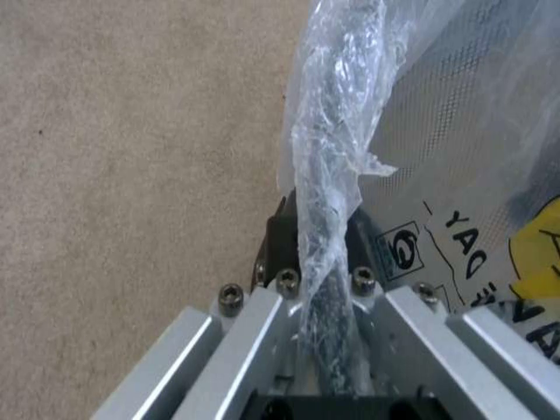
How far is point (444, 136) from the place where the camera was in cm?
20.8

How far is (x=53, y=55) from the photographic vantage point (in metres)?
0.407

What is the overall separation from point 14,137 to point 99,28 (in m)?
0.170

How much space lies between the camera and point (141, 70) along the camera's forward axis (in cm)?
41.8

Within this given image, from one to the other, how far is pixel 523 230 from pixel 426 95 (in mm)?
101

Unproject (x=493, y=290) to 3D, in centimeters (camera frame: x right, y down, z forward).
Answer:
(16.6, 4.5, 22.1)

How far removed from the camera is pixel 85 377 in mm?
292

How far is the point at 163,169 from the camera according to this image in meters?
0.375

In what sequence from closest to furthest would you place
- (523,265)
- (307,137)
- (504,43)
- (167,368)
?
1. (167,368)
2. (307,137)
3. (504,43)
4. (523,265)

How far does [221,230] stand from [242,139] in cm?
10.9

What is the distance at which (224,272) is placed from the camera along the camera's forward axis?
1.150ft

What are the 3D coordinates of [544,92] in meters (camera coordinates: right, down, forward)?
(0.160, -0.055, 0.172)

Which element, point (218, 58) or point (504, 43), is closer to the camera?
point (504, 43)

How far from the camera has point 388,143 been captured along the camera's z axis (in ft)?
0.728

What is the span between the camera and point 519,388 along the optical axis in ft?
0.215

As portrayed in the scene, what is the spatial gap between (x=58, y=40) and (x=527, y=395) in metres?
0.566

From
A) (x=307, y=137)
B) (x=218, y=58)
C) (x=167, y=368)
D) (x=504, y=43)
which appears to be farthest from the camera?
(x=218, y=58)

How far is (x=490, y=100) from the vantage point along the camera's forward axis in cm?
18.8

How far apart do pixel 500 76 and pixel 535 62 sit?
0.64 inches

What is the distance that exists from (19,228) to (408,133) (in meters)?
0.418

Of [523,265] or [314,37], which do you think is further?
[523,265]

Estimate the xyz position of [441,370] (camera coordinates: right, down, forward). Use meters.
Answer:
(0.038, 0.028, 0.067)

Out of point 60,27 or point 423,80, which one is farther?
point 60,27
